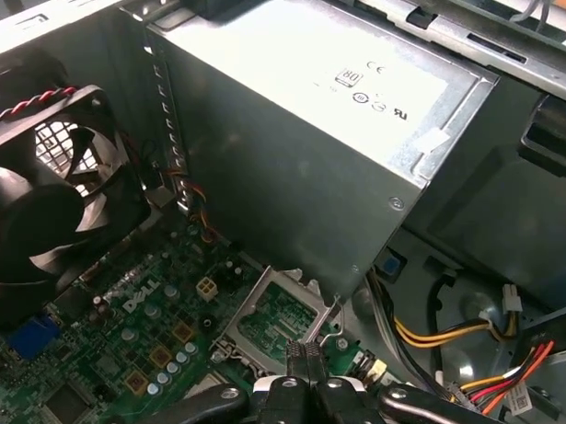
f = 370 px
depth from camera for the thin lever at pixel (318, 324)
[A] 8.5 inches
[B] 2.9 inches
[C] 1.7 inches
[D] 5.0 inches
A
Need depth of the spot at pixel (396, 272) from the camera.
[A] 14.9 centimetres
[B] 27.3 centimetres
B
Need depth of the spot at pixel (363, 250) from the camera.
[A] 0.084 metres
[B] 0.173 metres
B
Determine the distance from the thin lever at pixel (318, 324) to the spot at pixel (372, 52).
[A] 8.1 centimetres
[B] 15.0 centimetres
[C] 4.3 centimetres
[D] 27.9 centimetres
B
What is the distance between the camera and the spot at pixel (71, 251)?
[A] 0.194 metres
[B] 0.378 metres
A
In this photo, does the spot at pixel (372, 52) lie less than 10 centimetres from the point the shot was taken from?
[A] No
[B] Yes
A
